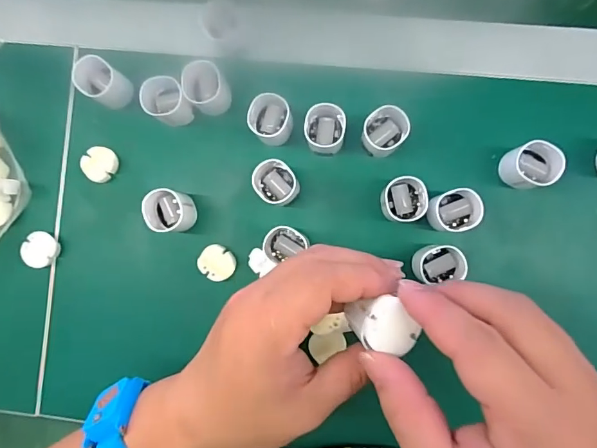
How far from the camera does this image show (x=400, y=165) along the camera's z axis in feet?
1.106

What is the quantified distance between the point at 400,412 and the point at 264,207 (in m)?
0.190

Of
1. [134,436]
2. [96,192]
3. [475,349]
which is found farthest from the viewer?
[96,192]

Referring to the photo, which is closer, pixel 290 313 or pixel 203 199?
pixel 290 313

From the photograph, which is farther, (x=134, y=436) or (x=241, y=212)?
(x=241, y=212)

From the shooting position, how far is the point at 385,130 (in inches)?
12.77

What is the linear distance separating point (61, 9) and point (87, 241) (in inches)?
7.79

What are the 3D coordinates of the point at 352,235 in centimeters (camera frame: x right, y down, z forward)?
(4.2, 0.9, 34.5)

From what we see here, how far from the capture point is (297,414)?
222mm

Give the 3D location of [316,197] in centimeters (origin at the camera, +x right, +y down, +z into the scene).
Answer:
(1.4, -2.0, 34.6)

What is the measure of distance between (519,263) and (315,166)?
166mm

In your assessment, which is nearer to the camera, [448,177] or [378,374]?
[378,374]

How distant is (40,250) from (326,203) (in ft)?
0.738

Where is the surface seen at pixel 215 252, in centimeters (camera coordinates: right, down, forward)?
(-6.3, 2.1, 34.4)

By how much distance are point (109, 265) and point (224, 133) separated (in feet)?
0.465

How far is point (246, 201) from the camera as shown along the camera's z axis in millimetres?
347

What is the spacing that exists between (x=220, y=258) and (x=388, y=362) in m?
0.175

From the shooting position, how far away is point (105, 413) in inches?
9.93

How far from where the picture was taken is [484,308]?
0.189 meters

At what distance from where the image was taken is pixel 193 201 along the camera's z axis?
351 millimetres

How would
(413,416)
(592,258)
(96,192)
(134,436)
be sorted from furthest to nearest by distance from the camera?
(96,192) → (592,258) → (134,436) → (413,416)

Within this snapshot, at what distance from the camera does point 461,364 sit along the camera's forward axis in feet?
0.578

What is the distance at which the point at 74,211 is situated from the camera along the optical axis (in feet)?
1.188
